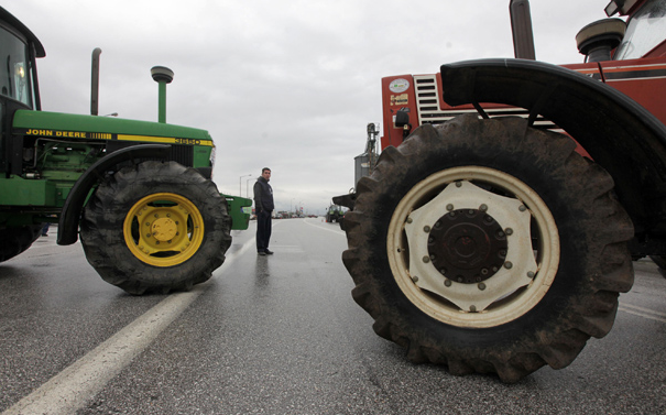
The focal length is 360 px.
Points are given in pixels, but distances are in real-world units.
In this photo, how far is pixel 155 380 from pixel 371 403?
0.99 metres

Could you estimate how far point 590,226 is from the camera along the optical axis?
163cm

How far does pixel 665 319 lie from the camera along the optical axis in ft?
9.59

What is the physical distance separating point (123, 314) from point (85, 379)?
1.22 metres

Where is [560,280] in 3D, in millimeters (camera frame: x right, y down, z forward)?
(1046, 332, 1675)

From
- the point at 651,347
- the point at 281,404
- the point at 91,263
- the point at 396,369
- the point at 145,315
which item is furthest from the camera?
the point at 91,263

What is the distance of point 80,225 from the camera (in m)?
3.49

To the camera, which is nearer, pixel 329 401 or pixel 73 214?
pixel 329 401

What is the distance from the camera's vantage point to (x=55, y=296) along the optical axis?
3.36 m

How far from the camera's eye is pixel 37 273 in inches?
183

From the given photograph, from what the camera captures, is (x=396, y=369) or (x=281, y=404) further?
(x=396, y=369)

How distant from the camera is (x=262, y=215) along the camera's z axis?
7.74 m

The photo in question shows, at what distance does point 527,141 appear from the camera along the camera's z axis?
5.71ft

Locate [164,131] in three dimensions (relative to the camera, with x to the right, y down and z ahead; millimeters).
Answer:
(-2215, -1003, 4780)

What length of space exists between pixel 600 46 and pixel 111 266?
15.5ft

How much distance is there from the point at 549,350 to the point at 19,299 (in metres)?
4.07

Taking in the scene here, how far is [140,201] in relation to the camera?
363cm

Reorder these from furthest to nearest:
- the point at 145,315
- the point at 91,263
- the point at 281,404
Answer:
the point at 91,263, the point at 145,315, the point at 281,404

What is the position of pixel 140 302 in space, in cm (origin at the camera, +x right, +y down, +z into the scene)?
(-170, 83, 322)

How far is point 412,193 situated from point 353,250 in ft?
1.38

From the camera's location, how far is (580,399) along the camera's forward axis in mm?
1571

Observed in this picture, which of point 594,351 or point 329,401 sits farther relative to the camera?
point 594,351

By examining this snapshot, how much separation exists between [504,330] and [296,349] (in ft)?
3.62
